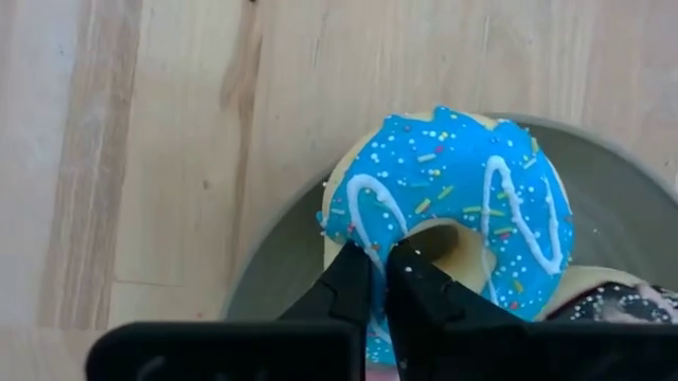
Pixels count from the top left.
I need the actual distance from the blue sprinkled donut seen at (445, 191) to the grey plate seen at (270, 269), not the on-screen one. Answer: Looks like 7.9 centimetres.
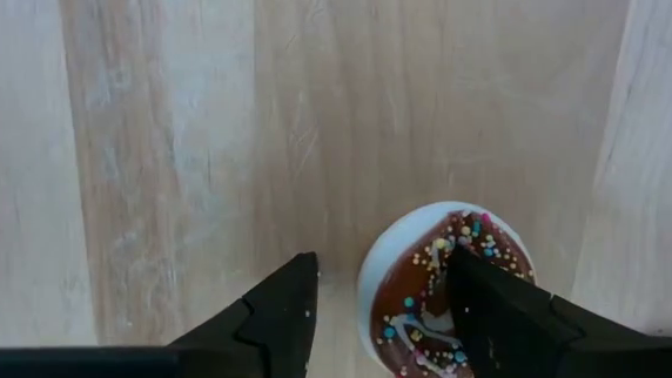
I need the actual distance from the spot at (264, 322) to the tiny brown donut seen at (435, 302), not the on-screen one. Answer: Looks like 4.8 centimetres.
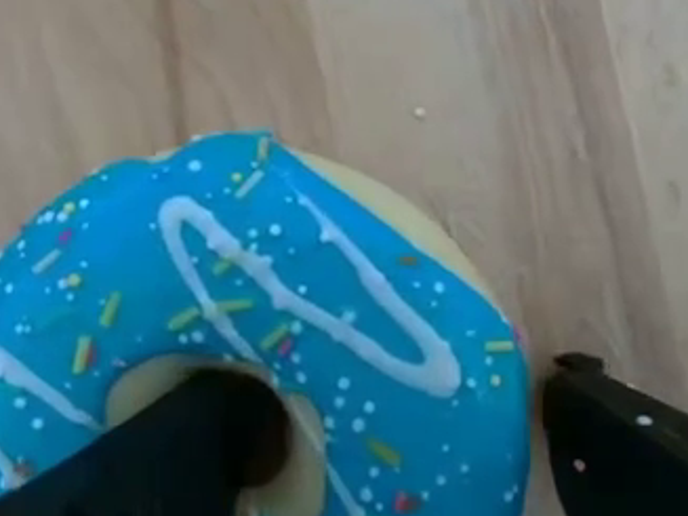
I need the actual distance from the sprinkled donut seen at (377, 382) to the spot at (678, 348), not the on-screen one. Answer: Looks like 4.9 centimetres.
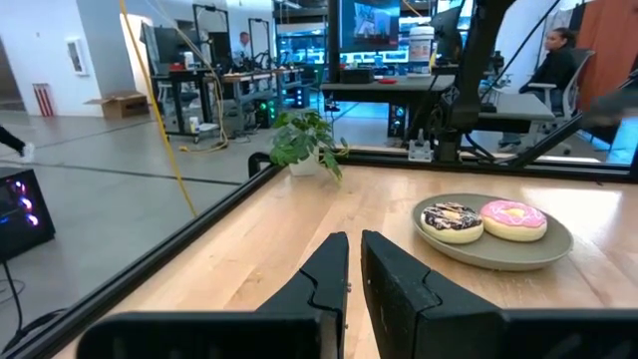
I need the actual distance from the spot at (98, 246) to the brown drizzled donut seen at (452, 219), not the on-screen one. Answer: Looks like 199.9 centimetres.
